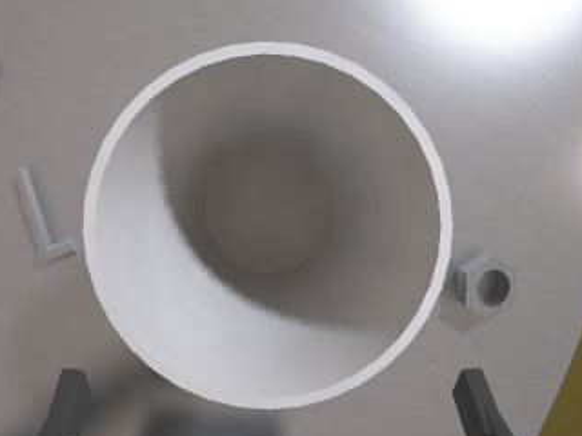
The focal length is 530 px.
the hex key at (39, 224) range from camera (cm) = 22
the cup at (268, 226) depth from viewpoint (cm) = 23
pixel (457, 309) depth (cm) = 24
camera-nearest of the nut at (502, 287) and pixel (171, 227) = pixel (171, 227)
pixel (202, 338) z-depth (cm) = 15
